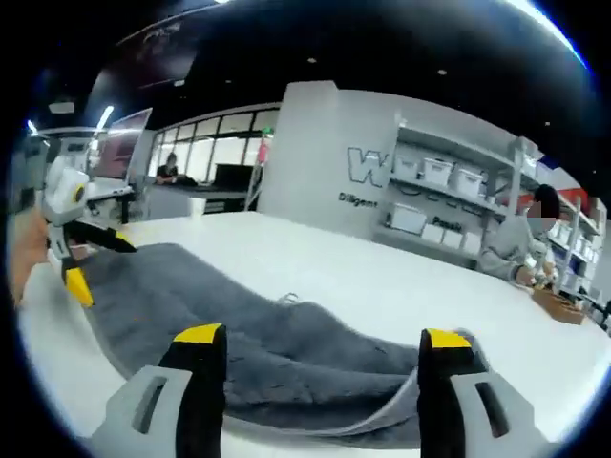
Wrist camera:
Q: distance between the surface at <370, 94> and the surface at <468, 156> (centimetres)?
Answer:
Approximately 156.6 centimetres
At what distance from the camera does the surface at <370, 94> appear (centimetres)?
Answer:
Approximately 227.5 centimetres
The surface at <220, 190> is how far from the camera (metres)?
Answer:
Approximately 2.387 metres
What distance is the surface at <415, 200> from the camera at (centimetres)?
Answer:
Approximately 233.5 centimetres
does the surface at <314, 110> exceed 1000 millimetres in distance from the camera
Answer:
Yes
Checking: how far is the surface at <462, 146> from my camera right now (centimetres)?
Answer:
Approximately 159.6 centimetres
